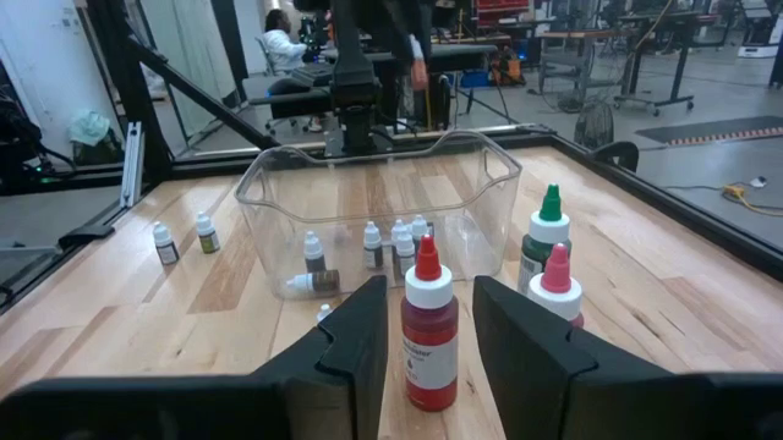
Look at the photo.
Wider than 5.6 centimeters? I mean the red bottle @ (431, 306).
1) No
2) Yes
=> 1
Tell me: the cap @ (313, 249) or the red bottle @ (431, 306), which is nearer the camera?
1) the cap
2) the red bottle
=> 2
